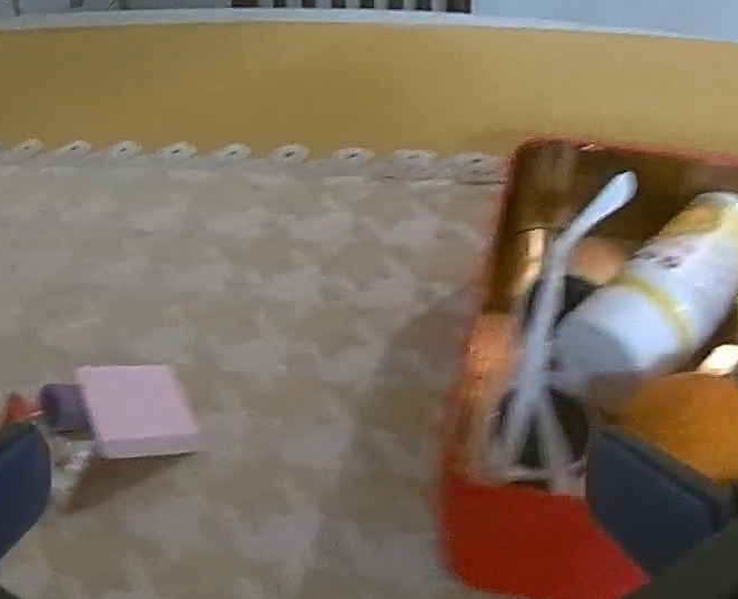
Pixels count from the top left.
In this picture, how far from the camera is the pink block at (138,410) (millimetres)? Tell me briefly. The depth of the pink block at (138,410) is 316 mm.
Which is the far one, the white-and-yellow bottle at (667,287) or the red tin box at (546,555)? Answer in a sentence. In terms of distance to the camera, between the white-and-yellow bottle at (667,287) and the red tin box at (546,555) the larger belongs to the white-and-yellow bottle.
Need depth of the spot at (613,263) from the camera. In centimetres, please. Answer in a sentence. The spot at (613,263) lies at roughly 37.2 cm from the camera.
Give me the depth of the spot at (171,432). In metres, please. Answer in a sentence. In camera coordinates, the spot at (171,432) has a depth of 0.313 m.
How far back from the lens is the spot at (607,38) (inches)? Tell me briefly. The depth of the spot at (607,38) is 21.3 in.
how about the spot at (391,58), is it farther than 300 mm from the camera Yep.
